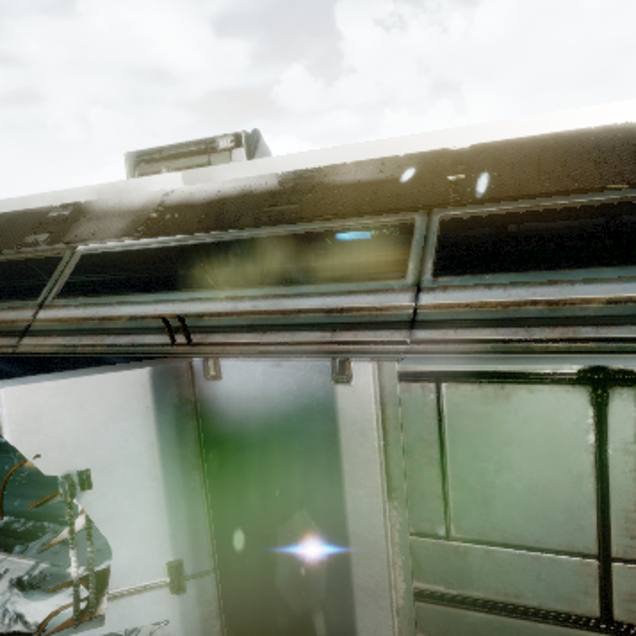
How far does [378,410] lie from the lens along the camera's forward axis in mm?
3669

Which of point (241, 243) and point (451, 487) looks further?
point (241, 243)

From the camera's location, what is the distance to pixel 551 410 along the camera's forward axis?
123 inches

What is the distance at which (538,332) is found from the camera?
11.2 feet

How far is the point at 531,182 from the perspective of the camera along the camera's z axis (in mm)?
5041

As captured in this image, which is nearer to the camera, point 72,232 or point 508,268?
point 72,232

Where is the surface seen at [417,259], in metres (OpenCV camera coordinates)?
(0.72, -0.43, 4.10)

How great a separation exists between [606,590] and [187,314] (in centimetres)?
336

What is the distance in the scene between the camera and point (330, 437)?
151 inches

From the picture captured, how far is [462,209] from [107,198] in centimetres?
526

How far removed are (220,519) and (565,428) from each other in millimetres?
2576

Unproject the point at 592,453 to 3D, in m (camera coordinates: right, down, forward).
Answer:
(1.47, 0.72, 3.07)

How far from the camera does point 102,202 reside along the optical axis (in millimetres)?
7631

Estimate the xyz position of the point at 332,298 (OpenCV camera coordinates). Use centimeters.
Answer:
(10, -15, 416)

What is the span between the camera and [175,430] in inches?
161

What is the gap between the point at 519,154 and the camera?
5412mm

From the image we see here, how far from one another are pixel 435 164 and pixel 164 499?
4.00 meters

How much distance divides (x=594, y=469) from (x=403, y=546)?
52.4 inches

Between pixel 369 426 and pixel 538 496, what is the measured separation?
3.51 feet

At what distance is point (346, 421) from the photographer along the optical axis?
3.77m

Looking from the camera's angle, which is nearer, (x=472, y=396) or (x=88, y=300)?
(x=472, y=396)

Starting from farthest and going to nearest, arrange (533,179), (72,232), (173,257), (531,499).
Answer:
(173,257)
(72,232)
(533,179)
(531,499)

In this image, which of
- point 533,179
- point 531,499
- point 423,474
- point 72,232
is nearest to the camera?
point 531,499
